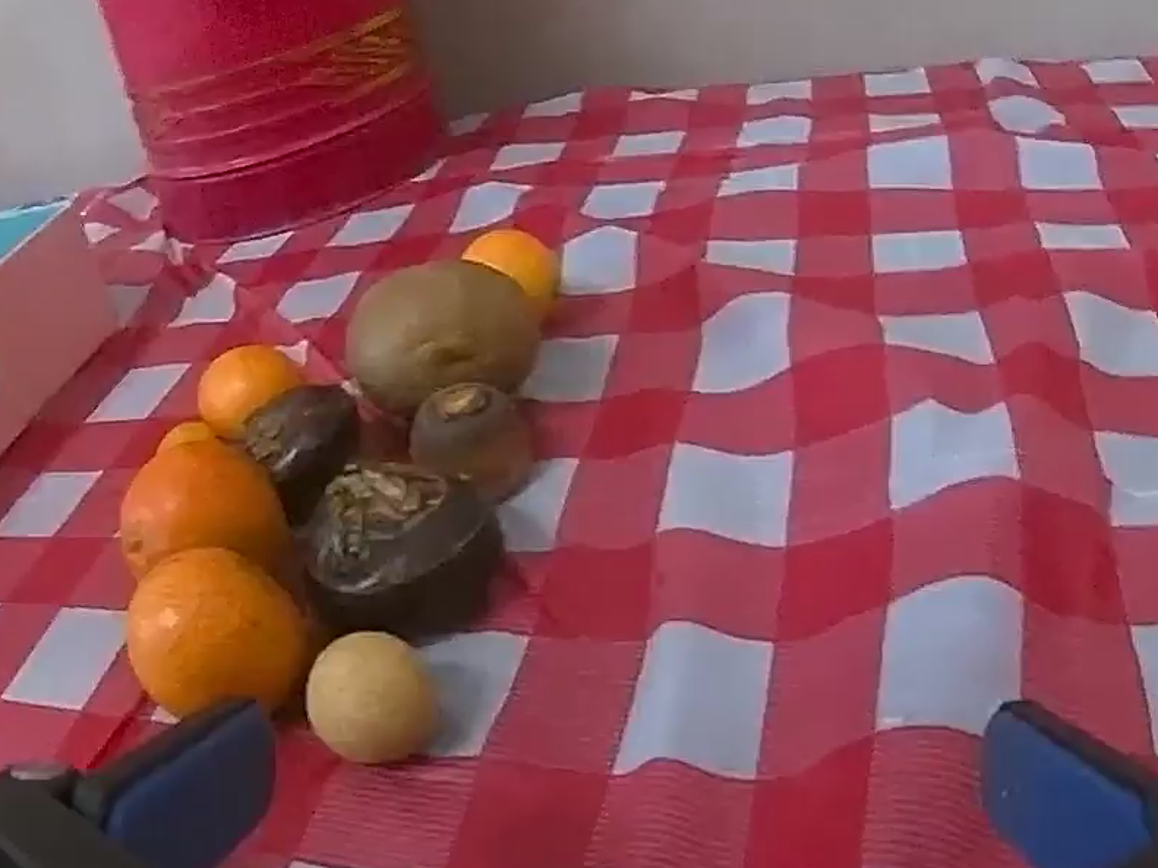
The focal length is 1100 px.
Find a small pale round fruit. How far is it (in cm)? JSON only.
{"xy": [371, 701], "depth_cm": 20.6}
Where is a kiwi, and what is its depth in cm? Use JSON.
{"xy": [436, 325], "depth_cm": 28.9}
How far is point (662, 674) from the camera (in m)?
0.222
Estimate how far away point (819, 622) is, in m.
0.225
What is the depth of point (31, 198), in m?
0.680
